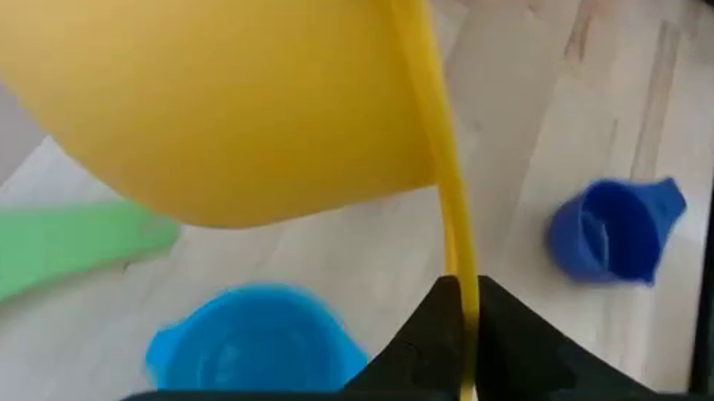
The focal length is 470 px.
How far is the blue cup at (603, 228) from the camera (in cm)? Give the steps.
Real size ≈ 8.7 cm
Edge pixels: (550, 226), (669, 232)
Size in the image = sqrt((669 - 550)^2 + (232 - 226)^2) = 119 px
Distance from the camera = focal length * real size / size in the image = 470 * 8.7 / 119 = 34.4 cm
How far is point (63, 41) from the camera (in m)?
0.081
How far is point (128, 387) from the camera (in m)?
0.247
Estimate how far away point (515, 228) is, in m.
0.360
